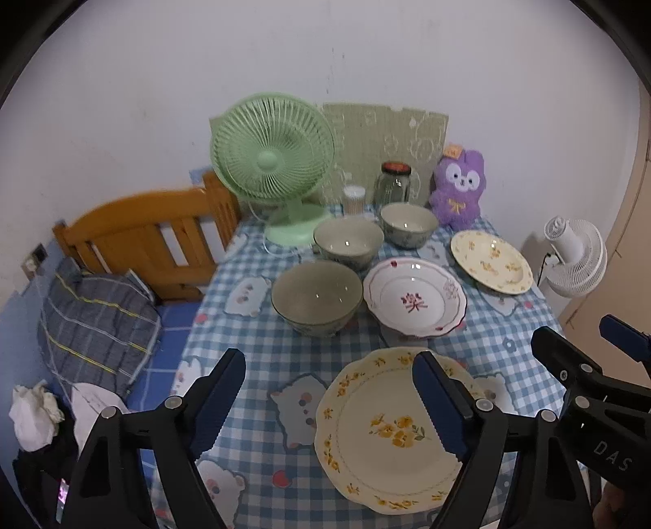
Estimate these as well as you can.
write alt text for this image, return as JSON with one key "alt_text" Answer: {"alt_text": "Wrist-camera view of bowls, patterned plates, a green fan and a purple plush toy on a checked cloth, with black gripper arms in the foreground"}
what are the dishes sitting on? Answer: They're on a table covered with a blue and white checked cloth with white animal prints.
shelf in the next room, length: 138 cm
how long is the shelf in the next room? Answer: 138 cm
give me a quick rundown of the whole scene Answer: Three plain bowls and three decorated plates are laid out on a table, with a green fan, a lidded glass jar and a purple plush toy toward the back. A wooden chair or headboard with a dark plaid cushion is on the left, and a small white fan is on the right. Black gripper parts with blue pads come in from the bottom.
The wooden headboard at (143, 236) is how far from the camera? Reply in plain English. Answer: Close to 67.4 cm.
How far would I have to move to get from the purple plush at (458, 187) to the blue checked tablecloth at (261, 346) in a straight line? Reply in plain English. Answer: Just about 55.5 cm.
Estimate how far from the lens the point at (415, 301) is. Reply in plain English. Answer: 41.1 cm from the camera.
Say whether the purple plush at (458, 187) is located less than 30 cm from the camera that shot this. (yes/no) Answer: No
